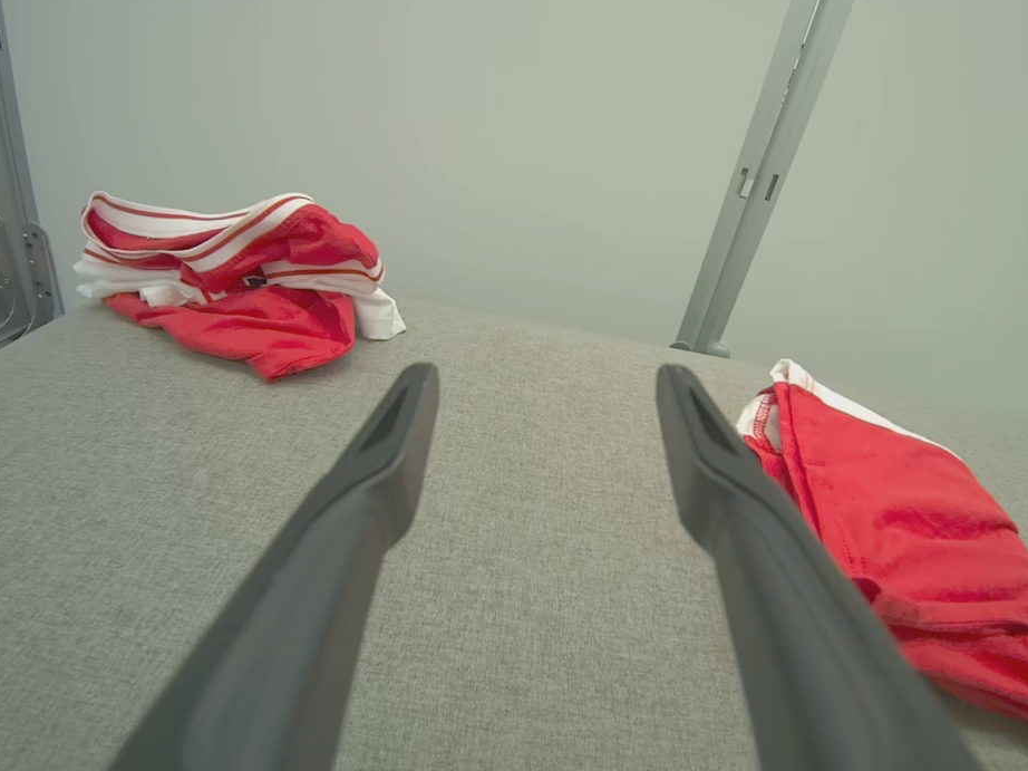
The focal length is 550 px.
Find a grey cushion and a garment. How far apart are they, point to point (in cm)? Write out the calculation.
Grey cushion: pixel (52, 510), depth ≈ 22.5 cm
Garment: pixel (255, 278), depth ≈ 36.5 cm
Offset in the image plane ≈ 11.9 cm
Depth offset = 36.5 - 22.5 = 14.0 cm
Total distance = √(offset in the image plane² + depth offset²) = √(11.9² + 14.0²) = 18.4 cm
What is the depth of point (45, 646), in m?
0.18
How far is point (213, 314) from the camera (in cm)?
34.4
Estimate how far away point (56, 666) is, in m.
0.18
